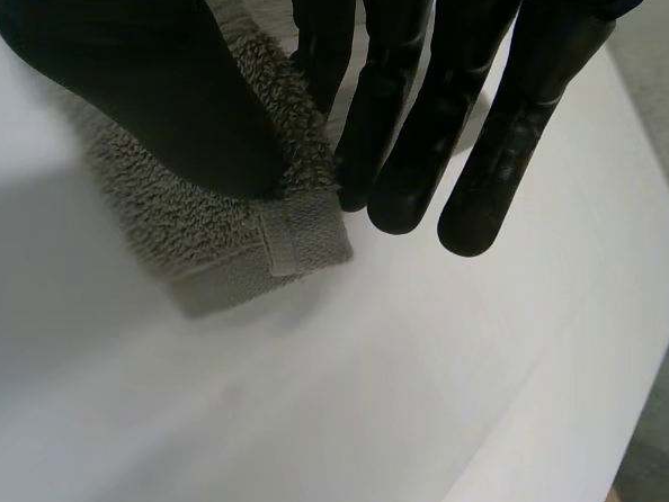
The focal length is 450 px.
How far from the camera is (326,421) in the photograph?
0.20 meters

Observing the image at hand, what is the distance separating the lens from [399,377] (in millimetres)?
235

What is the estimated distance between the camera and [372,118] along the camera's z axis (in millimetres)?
130

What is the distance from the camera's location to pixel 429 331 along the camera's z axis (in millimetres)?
256

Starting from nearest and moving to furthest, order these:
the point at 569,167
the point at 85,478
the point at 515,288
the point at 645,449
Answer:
the point at 85,478 → the point at 515,288 → the point at 569,167 → the point at 645,449

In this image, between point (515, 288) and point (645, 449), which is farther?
point (645, 449)

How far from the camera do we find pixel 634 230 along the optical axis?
490 millimetres

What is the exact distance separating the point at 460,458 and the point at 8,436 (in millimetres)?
219

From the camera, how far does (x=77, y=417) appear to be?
145mm

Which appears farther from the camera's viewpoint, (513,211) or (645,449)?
(645,449)

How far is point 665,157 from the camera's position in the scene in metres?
0.59

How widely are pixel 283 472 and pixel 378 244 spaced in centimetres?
12.1

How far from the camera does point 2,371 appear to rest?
13.6 centimetres

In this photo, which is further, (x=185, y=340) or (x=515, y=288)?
(x=515, y=288)

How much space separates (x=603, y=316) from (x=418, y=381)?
0.838 ft

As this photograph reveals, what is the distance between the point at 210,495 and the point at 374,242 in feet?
0.46

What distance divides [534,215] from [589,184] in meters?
0.13

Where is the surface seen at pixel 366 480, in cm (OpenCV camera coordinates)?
(1.5, 10.8, 21.1)

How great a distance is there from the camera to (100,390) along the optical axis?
0.15 metres

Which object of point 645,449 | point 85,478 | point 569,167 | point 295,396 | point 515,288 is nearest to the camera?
point 85,478

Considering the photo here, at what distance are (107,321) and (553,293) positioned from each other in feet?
1.06

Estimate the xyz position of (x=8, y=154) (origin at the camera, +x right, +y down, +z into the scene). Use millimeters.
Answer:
(-109, -32, 146)

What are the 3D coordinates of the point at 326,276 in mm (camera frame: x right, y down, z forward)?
(-4, 12, 219)
